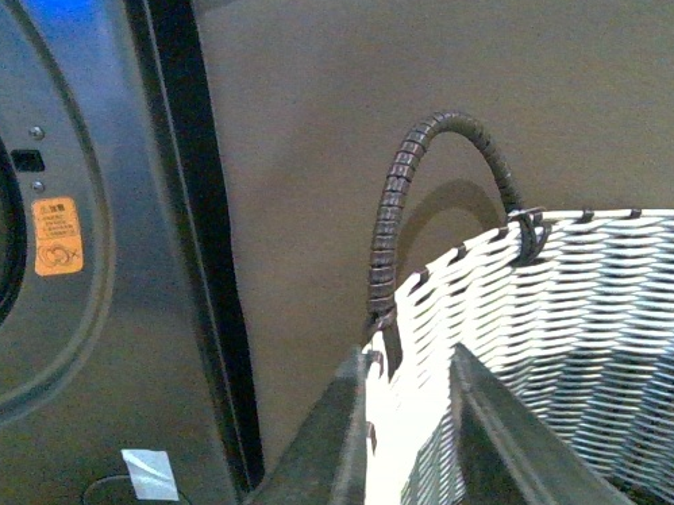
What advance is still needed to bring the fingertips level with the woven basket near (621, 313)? Something like 0.231 m.
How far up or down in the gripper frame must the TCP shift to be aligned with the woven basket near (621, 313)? You'd move 0.171 m down.
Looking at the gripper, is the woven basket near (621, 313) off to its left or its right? My answer: right.
